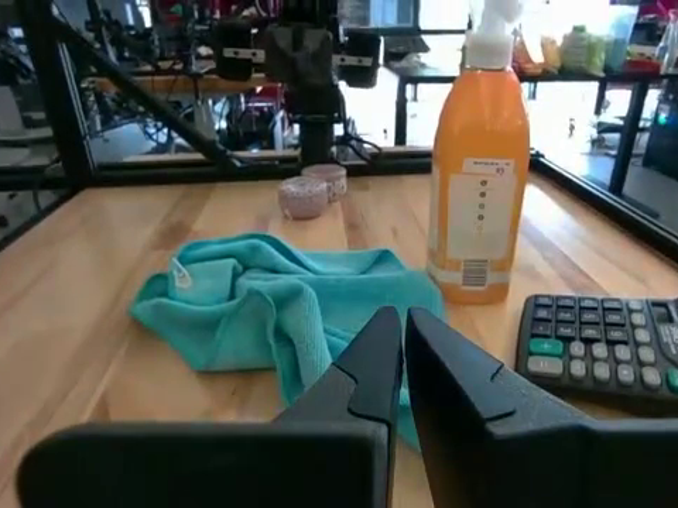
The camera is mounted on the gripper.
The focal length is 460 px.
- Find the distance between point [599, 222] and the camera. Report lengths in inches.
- 21.3 inches
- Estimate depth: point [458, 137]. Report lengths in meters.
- 0.343 meters
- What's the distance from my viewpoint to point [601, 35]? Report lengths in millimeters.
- 2048 millimeters
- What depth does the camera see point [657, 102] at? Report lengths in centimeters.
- 310.9 centimeters
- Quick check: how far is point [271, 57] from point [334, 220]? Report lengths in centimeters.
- 19.8 centimeters
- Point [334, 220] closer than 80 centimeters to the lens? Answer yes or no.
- yes
